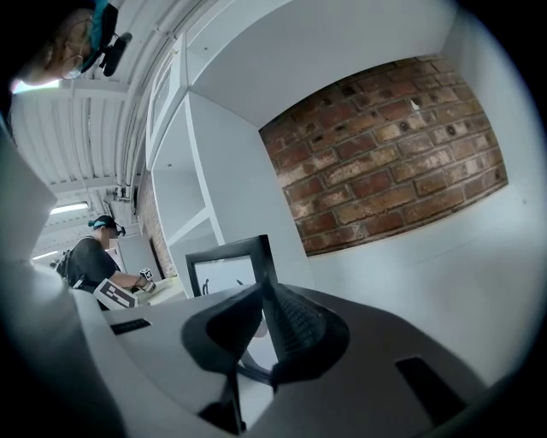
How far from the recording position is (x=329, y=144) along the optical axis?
33.6 centimetres

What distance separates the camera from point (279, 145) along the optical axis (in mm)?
413

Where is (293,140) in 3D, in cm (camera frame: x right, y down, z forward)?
(7.6, -27.1, 38.7)

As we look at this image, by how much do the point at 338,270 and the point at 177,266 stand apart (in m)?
0.44

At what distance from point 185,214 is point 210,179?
28.0 centimetres

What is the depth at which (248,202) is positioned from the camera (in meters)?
0.21

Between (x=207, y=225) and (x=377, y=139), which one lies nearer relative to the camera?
(x=207, y=225)

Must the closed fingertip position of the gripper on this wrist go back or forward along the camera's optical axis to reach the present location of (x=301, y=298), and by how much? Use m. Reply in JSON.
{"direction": "back", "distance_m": 0.024}

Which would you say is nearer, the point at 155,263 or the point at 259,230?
the point at 259,230

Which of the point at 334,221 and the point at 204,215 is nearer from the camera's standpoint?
the point at 204,215

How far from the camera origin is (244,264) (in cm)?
12.1

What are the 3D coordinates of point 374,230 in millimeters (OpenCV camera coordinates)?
(301, 26, 314)

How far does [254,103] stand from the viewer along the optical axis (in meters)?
0.26

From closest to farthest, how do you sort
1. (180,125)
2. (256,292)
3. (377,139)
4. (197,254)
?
(256,292)
(197,254)
(180,125)
(377,139)

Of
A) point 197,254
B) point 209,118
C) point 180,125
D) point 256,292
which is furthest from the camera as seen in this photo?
point 180,125

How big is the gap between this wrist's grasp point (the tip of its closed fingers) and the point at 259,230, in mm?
113

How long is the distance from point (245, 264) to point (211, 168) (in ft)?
0.46

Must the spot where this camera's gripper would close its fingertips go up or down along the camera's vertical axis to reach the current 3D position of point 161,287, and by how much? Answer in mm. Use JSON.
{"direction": "down", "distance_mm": 572}

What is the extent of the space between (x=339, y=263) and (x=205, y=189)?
1.115 ft

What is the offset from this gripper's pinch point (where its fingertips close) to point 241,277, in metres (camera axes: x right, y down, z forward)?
(-0.023, 0.004, 0.017)

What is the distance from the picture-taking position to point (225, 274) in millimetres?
132

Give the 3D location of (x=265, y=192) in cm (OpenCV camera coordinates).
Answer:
(-1.2, -6.0, 26.4)

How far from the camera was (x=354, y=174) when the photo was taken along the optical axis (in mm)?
320

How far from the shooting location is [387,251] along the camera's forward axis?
0.778ft

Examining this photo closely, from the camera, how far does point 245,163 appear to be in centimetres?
23.9

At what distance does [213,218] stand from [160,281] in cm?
148.6

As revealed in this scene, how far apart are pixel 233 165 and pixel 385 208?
1.314 feet
